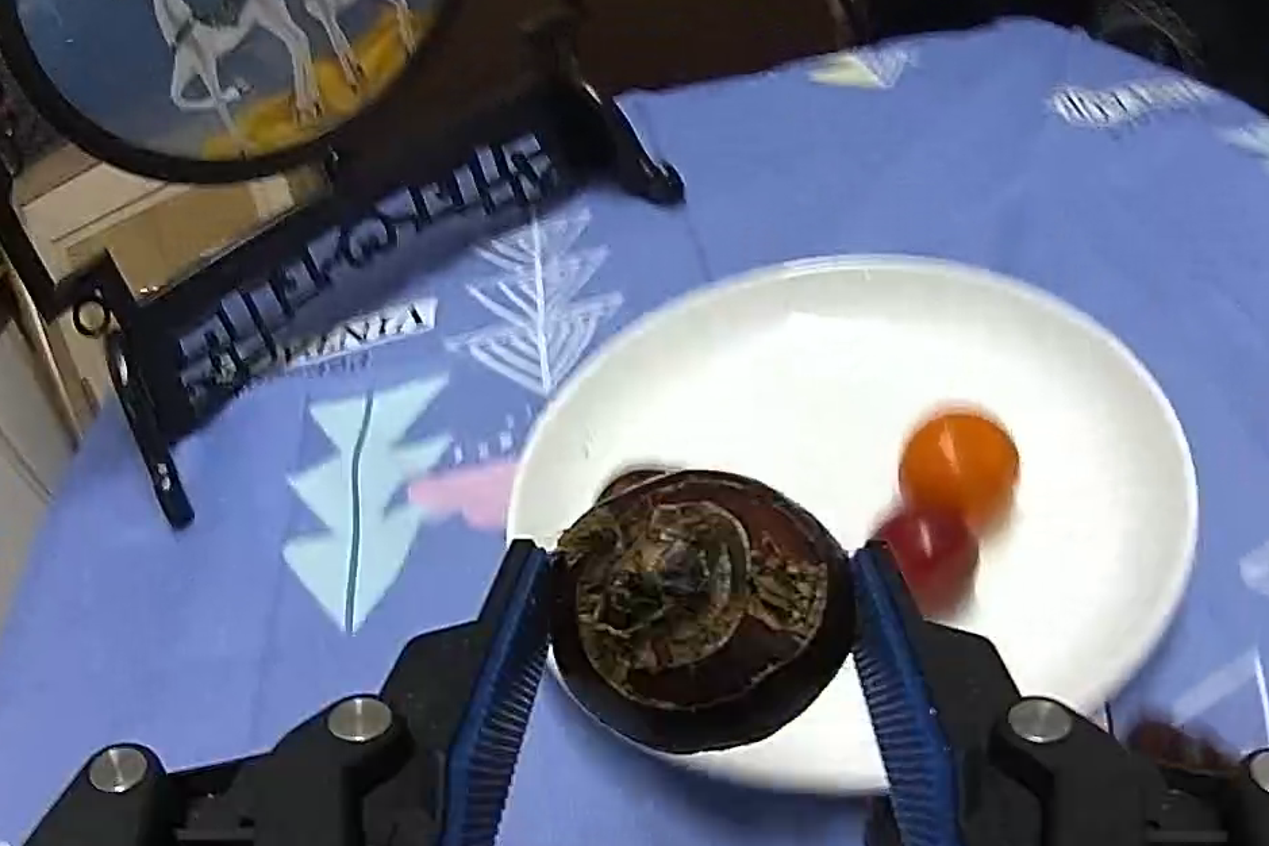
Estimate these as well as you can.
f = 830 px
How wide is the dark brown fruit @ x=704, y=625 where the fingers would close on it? Just about 4.1 cm.
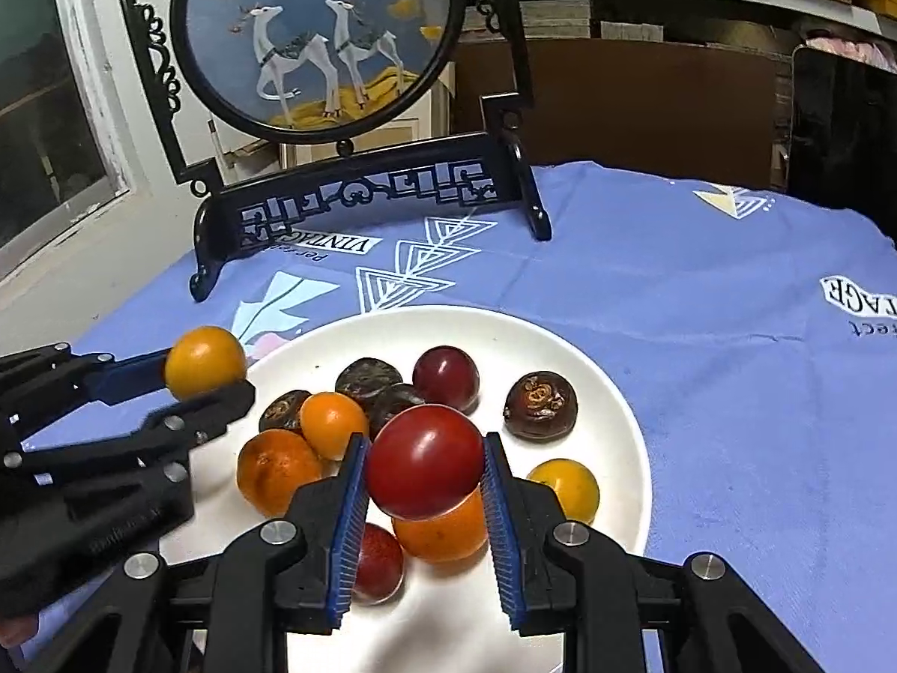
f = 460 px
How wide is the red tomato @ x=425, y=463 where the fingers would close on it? Just about 3.1 cm.
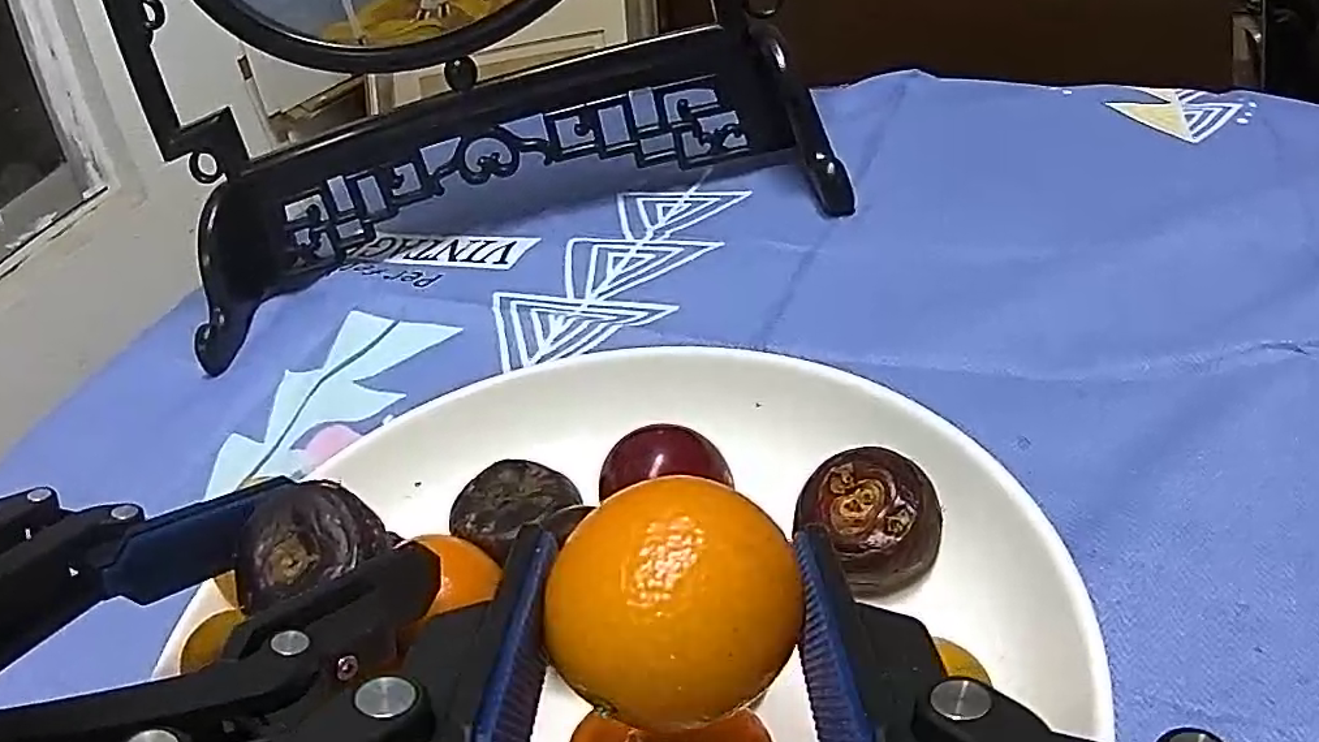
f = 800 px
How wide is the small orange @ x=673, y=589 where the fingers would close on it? Just about 3.4 cm.
